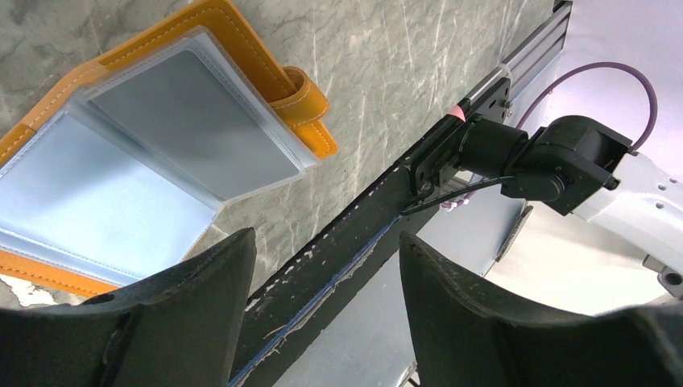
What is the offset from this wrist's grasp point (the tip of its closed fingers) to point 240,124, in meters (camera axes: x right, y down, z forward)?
(-0.039, -0.049, 0.006)

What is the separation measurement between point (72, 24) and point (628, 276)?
3.876 feet

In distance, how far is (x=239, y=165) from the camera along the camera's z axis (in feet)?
0.59

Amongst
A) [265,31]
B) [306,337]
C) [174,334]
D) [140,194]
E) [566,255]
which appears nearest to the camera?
[174,334]

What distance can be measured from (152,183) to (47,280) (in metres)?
0.06

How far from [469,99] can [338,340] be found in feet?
1.05

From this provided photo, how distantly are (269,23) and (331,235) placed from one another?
18.2 cm

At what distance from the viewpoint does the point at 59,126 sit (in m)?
0.14

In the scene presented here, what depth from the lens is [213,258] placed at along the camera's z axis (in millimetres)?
106

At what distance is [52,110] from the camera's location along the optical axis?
0.14 meters

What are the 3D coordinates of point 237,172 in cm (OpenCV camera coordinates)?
(-5.5, -1.2, 18.5)

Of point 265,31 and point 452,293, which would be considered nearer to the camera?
point 452,293

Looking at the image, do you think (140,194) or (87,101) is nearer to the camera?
(87,101)

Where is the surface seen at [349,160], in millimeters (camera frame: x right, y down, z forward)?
(8, -30, 290)

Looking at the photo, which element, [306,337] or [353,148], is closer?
[353,148]

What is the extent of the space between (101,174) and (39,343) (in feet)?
0.42

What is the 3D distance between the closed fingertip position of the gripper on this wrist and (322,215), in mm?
146

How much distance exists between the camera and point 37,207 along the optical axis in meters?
0.14

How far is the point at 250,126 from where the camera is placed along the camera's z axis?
6.21 inches

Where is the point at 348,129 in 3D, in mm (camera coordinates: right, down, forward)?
(6, -52, 273)

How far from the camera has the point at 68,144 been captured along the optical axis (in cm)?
14.0

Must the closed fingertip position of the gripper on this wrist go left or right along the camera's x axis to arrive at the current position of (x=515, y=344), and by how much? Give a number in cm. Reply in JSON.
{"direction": "right", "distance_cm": 3.2}

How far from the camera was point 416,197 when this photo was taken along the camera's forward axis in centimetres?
38.8

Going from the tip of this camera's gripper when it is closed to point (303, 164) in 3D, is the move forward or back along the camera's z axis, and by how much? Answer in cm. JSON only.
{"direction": "forward", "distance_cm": 4.0}

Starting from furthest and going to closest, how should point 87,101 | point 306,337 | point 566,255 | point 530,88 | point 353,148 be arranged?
1. point 566,255
2. point 530,88
3. point 306,337
4. point 353,148
5. point 87,101

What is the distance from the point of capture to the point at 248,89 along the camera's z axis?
0.14 meters

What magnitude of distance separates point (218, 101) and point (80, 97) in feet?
0.18
